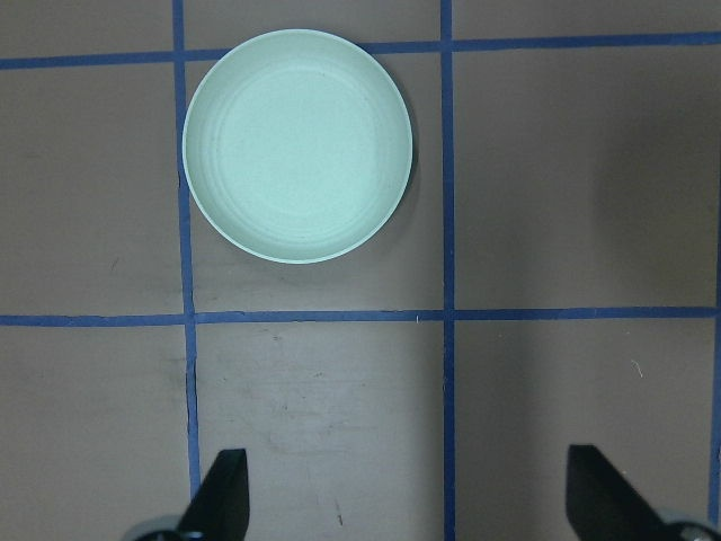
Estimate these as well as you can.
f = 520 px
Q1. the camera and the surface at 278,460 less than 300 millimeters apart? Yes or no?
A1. No.

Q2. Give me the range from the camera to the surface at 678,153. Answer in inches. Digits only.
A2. 18.1

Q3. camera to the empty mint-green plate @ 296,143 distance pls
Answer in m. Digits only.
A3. 0.470

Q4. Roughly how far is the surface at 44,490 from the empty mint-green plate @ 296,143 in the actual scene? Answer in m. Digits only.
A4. 0.418

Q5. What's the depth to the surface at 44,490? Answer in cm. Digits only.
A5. 50.8

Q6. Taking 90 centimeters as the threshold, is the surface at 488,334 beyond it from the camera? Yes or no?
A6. No.

